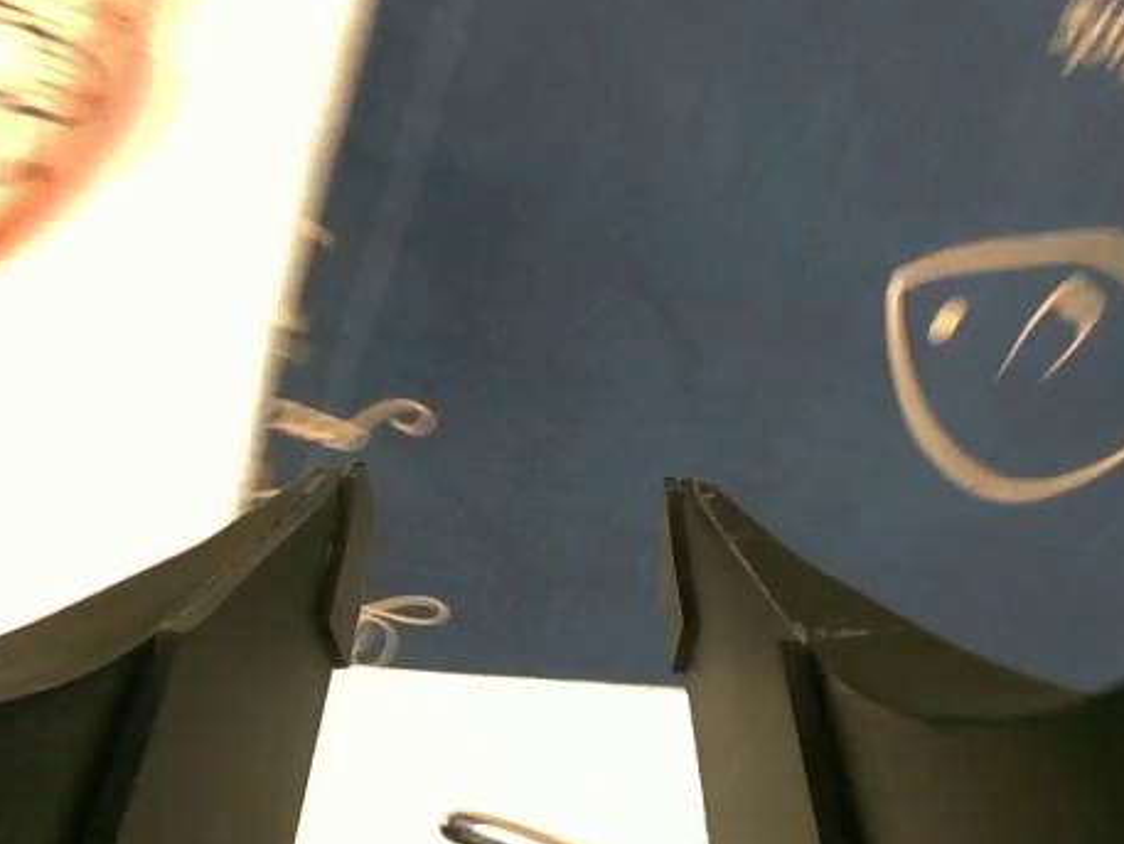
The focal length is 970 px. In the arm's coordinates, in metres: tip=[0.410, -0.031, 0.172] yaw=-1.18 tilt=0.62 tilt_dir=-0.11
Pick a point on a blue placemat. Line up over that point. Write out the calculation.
Blue placemat: at (844, 156)
Spot straight below the gripper: (357, 274)
Gap right in the picture ≈ 0.166 m
Gap up in the picture ≈ 0.030 m
Picture right, in the arm's axes = (cos(yaw), sin(yaw)) = (cos(-1.18), sin(-1.18)) = (0.381, -0.925)
Picture up, in the arm's axes = (-sin(yaw), cos(yaw)) = (0.925, 0.381)
Move = gap right × picture right + gap up × picture up = 0.166 × (0.381, -0.925) + 0.030 × (0.925, 0.381) = (0.091, -0.142) m
Goal = tip + move = (0.410, -0.031) + (0.091, -0.142) = (0.501, -0.173) m
Length of the move = √(0.091² + (-0.142)²) = 0.169 m
Lined up to begin with (within 0.02 m)? 0.169 ≥ 0.02, so no
